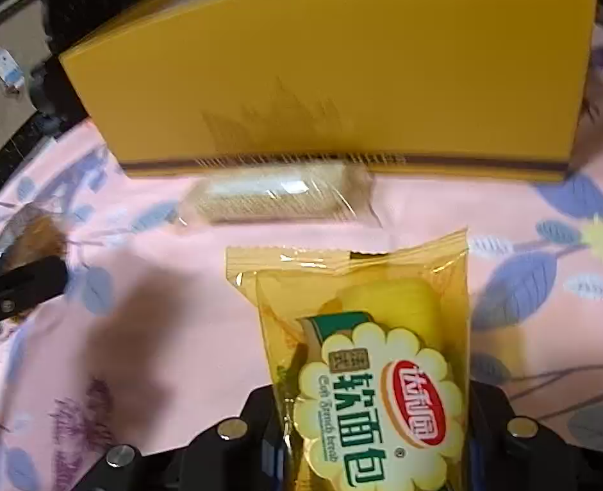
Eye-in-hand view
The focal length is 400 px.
Tell me the distance from the camera to the spot at (293, 386).
[A] 38.1 cm [B] 14.7 cm [C] 23.7 cm [D] 9.2 cm
Answer:
D
Estimate how far the spot at (211, 193) lies from the spot at (325, 378) in the physical scene.
[A] 32.2 cm [B] 16.1 cm
Answer:
B
From this vantage point, how far off is the spot at (211, 193)?
[A] 15.5 cm [B] 22.6 cm [C] 48.1 cm [D] 33.0 cm
Answer:
B
Tell me the distance from the camera to the spot at (339, 450).
[A] 3.8 cm [B] 0.9 cm [C] 8.1 cm [D] 1.8 cm
Answer:
C
Estimate the camera's range to the spot at (330, 366).
[A] 16.9 cm [B] 9.0 cm
Answer:
B
